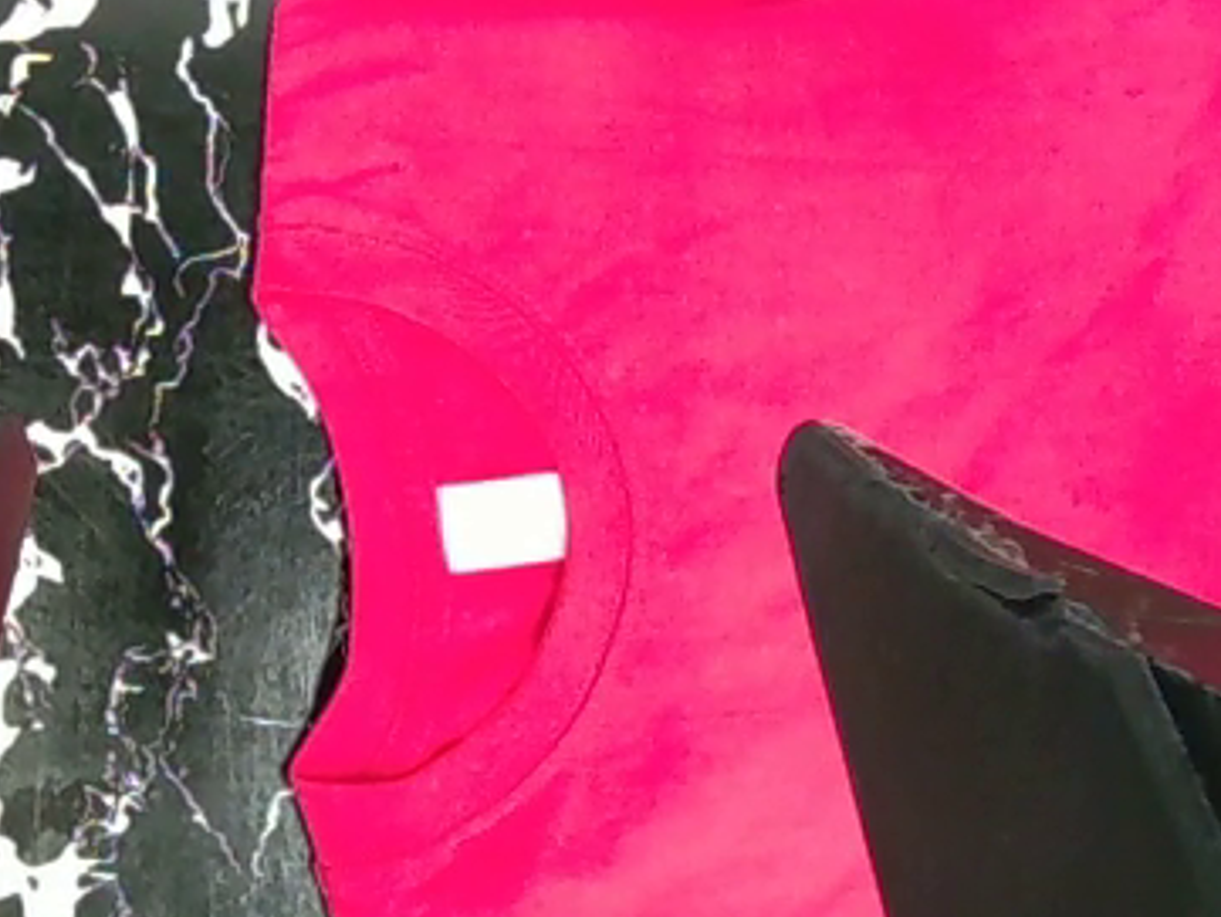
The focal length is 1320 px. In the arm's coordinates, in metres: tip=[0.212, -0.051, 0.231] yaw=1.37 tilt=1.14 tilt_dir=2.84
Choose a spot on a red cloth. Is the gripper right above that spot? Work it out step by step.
Red cloth: at (1087, 191)
Where the gripper would land: (231, 567)
Error right in the image: about 0.285 m
Error up in the image: about 0.134 m
Image right, in the arm's axes = (cos(yaw), sin(yaw)) = (cos(1.37), sin(1.37)) = (0.199, 0.980)
Image up, in the arm's axes = (-sin(yaw), cos(yaw)) = (-0.980, 0.199)
Move = error right * image right + error up * image up = 0.285 * (0.199, 0.980) + 0.134 * (-0.980, 0.199) = (-0.075, 0.306) m
Target = tip + move = (0.212, -0.051) + (-0.075, 0.306) = (0.137, 0.255) m
Length of the move = sqrt((-0.075)^2 + 0.306^2) = 0.315 m
Lined up (within 0.02 m)? 0.315 >= 0.02, so no
